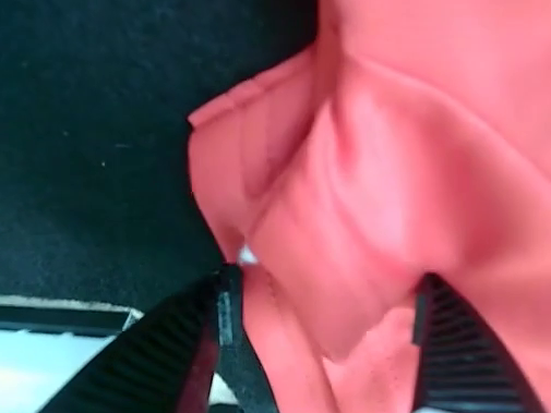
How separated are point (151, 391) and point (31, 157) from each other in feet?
0.220

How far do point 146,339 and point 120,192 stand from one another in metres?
0.042

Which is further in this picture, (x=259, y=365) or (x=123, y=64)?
(x=259, y=365)

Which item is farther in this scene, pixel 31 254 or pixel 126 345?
pixel 31 254

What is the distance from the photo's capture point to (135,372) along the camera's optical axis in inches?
3.57

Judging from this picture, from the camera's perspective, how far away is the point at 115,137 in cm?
11.4

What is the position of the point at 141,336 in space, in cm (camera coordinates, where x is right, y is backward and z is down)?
(-2.7, -10.0, 2.6)

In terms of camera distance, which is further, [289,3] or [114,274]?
[114,274]

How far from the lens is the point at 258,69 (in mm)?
103

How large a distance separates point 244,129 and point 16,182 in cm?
6.1

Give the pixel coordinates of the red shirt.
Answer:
(436,111)

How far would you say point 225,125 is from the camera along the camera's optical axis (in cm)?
11.2

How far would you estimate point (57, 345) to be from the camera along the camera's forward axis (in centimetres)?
15.7

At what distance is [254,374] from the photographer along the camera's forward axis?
0.152 metres

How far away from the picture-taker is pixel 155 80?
105mm

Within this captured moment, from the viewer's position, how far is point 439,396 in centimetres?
8.7

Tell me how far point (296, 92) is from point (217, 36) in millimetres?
20

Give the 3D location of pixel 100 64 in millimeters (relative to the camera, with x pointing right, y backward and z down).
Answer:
(-37, -103, -30)
